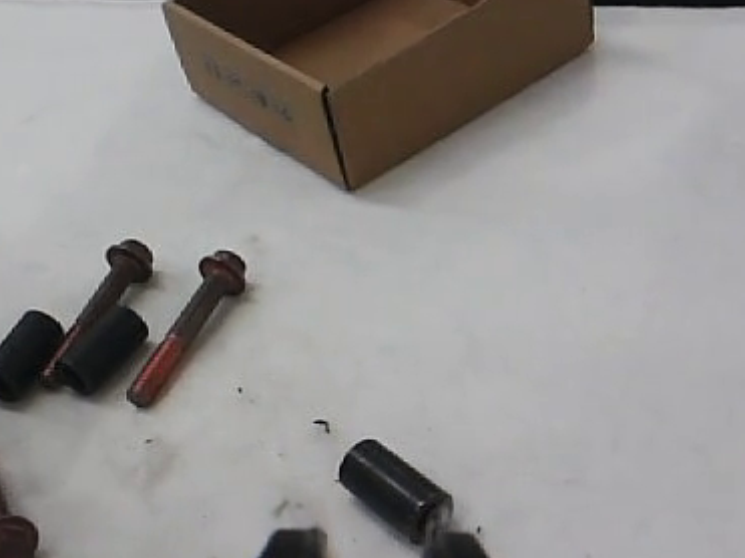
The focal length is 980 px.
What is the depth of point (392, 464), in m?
0.291
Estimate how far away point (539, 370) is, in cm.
32.9
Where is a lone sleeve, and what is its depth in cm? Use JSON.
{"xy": [396, 490], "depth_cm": 28.5}
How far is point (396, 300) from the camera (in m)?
0.370
